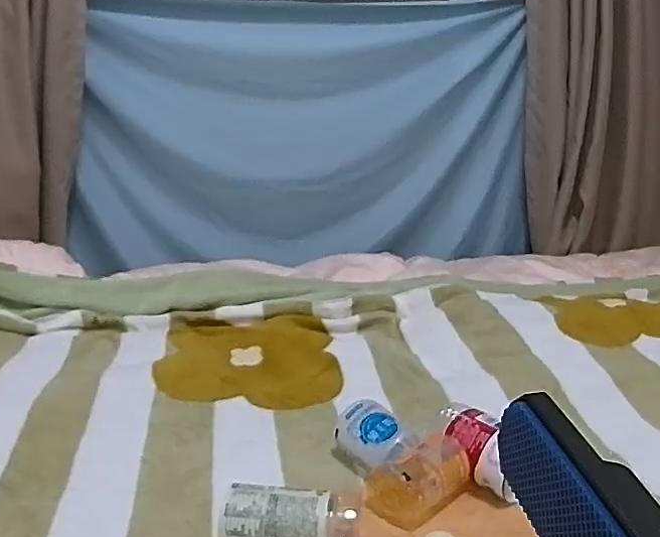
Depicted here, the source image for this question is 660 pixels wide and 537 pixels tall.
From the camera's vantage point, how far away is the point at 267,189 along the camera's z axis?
4.110 ft

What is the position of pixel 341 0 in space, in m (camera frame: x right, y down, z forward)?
(0.037, -0.582, 1.283)

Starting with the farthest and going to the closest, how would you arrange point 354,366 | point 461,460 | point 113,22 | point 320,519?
point 113,22
point 354,366
point 461,460
point 320,519

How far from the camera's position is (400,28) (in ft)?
4.033

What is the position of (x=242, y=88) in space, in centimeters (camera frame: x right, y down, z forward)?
(-17.0, -36.1, 121.1)

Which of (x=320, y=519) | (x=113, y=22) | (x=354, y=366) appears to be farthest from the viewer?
(x=113, y=22)

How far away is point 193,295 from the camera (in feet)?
2.830

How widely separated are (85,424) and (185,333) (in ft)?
0.811

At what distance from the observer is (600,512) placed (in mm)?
81

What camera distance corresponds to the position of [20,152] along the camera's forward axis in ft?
3.199

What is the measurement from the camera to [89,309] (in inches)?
32.65

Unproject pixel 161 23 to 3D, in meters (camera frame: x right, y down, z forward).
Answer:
(-0.327, -0.487, 1.145)

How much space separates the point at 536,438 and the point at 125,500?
17.62 inches

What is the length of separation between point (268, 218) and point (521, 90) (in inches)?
23.99

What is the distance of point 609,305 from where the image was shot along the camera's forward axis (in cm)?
88.1

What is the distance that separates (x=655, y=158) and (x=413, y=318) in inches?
31.11

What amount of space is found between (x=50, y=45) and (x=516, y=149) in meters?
0.964

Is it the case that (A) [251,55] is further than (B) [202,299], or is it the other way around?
(A) [251,55]

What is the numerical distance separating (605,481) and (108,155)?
47.70 inches

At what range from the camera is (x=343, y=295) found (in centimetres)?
88.4

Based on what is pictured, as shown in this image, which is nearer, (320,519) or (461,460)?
(320,519)

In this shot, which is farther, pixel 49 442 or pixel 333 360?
pixel 333 360

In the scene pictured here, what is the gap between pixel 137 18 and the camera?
1.132 meters
